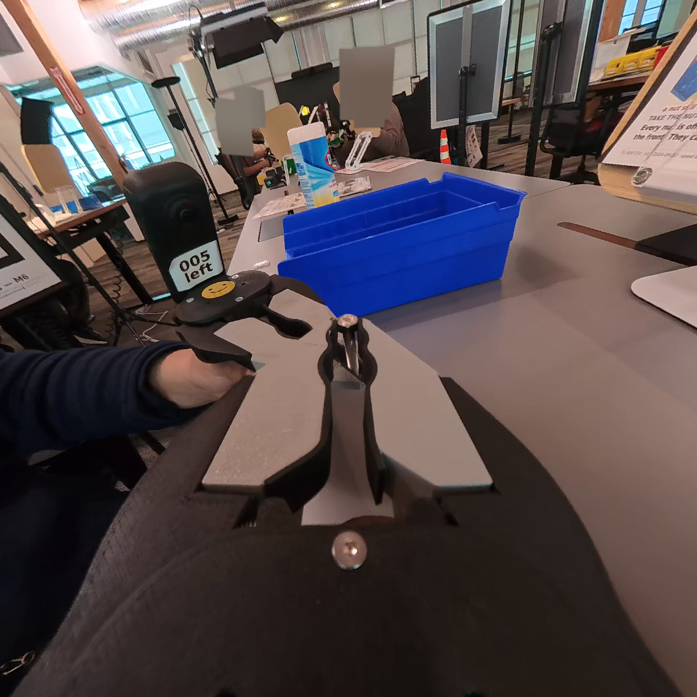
Of the point at <111, 400> and the point at <669, 565>, the one nearer the lens is the point at <669, 565>.
The camera sees the point at <591, 503> at a depth of 7 in.
Relative to the camera, the point at <62, 1> is deeper than the point at <620, 436> by 134 in.
The point at <675, 385> lies at roughly 9 in from the camera.
The vector from the point at <669, 565> to the point at <62, 1> has a length of 264 in.
